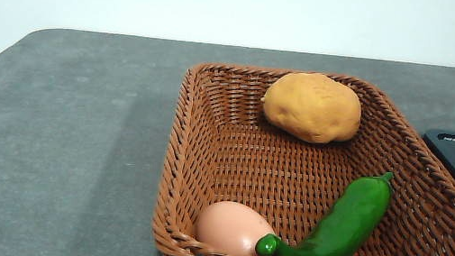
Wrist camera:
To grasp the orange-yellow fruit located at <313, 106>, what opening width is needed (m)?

0.063 meters wide.

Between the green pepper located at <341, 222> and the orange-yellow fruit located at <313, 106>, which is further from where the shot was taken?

The orange-yellow fruit, it's more distant.

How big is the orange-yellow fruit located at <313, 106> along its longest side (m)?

Approximately 0.091 meters.

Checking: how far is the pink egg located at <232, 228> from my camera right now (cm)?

About 24.8 centimeters from the camera.

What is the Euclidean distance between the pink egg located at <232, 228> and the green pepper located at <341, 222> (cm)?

It's about 7.8 centimeters.

